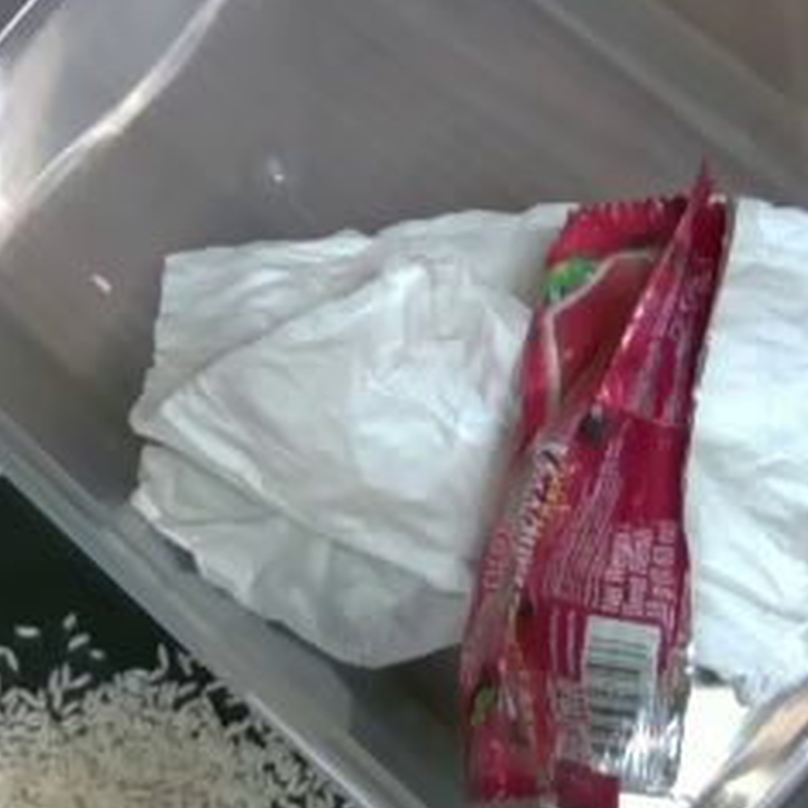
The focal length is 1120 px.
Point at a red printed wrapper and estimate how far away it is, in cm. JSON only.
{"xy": [579, 610], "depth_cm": 24.0}
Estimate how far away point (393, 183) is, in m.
0.303
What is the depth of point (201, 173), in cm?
30.8
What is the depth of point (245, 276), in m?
0.281
